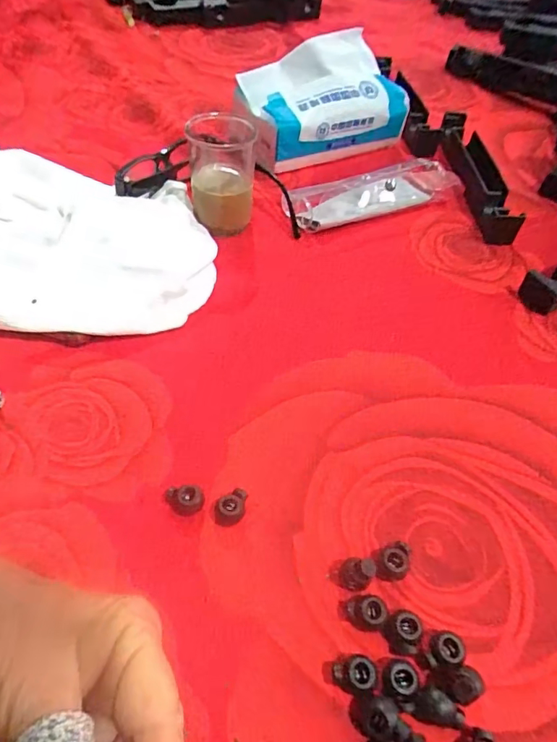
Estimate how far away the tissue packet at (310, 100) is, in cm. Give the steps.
Edges: (256, 160), (406, 95)
Physical size ≈ 16.2 cm
Size in the image = sqrt((406 - 256)^2 + (160 - 95)^2) = 163 px
Focal length ≈ 490 px
Distance from the camera = focal length * physical size / size in the image = 490 * 16.2 / 163 = 48.7 cm
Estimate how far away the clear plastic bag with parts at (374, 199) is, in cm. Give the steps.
Edges: (294, 213), (454, 174)
Physical size ≈ 15.0 cm
Size in the image = sqrt((454 - 294)^2 + (213 - 174)^2) = 165 px
Distance from the camera = focal length * physical size / size in the image = 490 * 15.0 / 165 = 44.5 cm
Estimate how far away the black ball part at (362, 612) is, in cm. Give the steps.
Edges: (342, 612), (389, 612)
Physical size ≈ 2.2 cm
Size in the image = 389 - 342 = 47 px
Distance from the camera = focal length * physical size / size in the image = 490 * 2.2 / 47 = 22.9 cm
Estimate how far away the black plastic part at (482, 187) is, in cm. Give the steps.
Edges: (446, 113), (512, 244)
Physical size ≈ 14.0 cm
Size in the image = sqrt((512 - 446)^2 + (244 - 113)^2) = 147 px
Distance from the camera = focal length * physical size / size in the image = 490 * 14.0 / 147 = 46.7 cm
